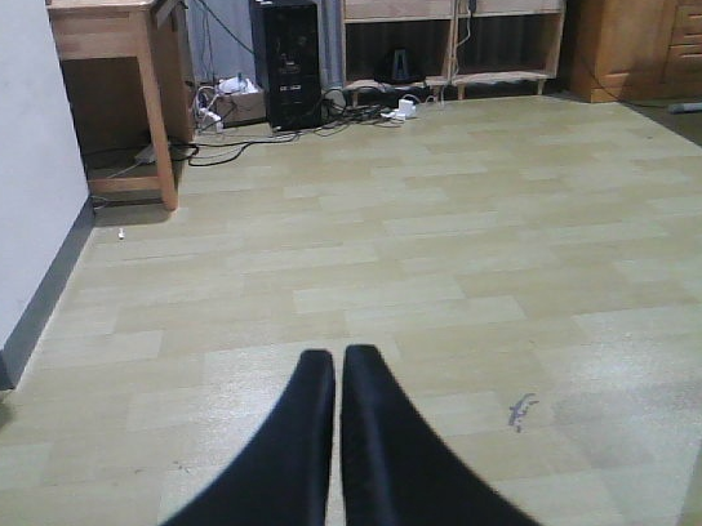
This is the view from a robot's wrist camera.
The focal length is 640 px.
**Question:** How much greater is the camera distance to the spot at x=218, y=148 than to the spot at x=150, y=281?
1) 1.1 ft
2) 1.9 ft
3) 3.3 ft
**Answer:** 3

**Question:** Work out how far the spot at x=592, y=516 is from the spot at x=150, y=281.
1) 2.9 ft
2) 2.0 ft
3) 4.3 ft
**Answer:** 3

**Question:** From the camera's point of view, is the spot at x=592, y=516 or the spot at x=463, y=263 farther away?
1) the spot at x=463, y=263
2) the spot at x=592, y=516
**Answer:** 1

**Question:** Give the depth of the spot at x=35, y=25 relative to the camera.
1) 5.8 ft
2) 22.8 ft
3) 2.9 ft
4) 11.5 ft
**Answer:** 1

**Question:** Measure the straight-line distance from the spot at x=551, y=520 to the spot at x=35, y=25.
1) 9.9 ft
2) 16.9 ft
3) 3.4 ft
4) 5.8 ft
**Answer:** 4

